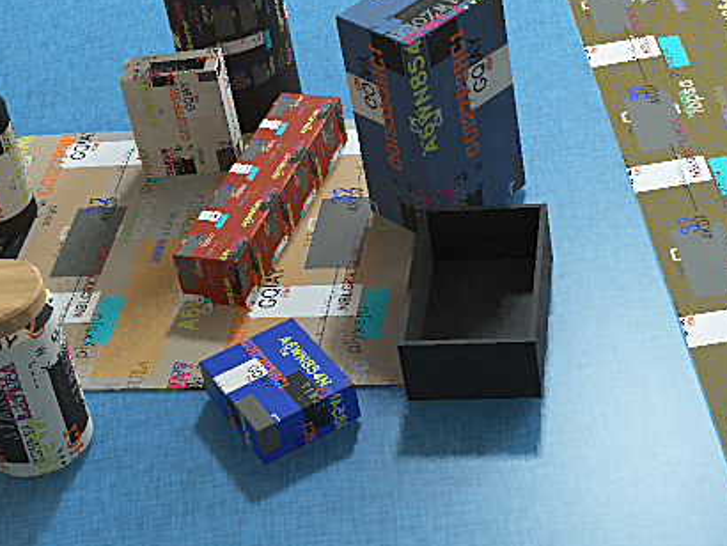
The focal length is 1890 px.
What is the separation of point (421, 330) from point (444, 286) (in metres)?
0.05

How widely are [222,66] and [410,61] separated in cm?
21.7

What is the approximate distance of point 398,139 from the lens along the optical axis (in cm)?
124.8

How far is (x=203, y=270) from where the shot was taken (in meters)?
1.25

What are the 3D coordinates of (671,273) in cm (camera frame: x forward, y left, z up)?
(225.2, -36.4, -0.1)

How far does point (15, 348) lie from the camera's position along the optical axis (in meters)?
1.10

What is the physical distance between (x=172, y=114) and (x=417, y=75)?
0.24 meters

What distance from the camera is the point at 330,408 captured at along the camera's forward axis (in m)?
1.14

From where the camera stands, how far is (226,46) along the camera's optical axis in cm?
138.0

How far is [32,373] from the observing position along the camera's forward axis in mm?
1112

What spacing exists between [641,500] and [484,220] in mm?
242

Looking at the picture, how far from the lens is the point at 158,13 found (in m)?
1.60

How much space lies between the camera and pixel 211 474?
114.2 cm

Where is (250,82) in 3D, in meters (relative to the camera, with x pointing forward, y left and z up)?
(1.402, 0.084, 0.142)
